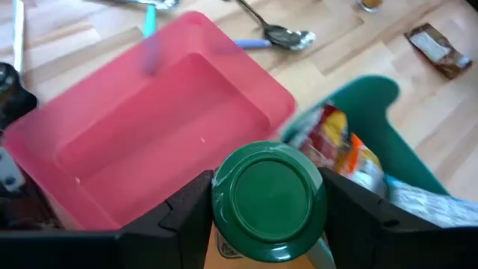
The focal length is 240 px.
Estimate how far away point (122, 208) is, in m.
0.282
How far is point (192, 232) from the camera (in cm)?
6.9
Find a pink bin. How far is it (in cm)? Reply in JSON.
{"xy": [149, 142], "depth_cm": 31.1}
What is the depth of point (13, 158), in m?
0.251
